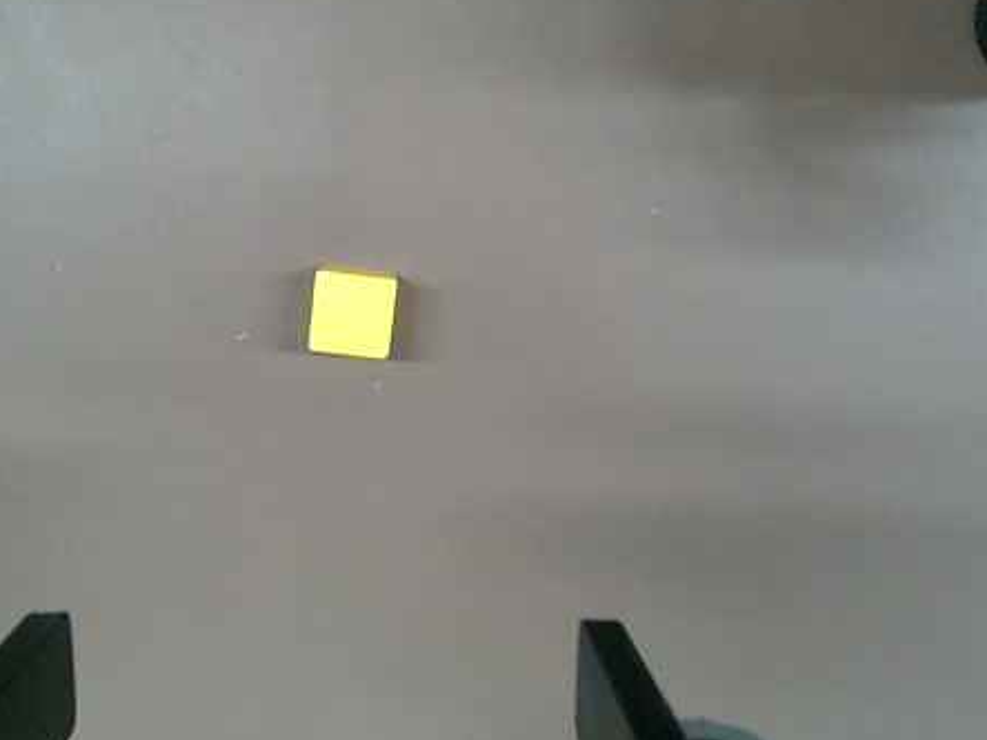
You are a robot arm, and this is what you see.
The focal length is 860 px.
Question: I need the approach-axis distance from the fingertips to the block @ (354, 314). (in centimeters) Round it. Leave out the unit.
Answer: 37

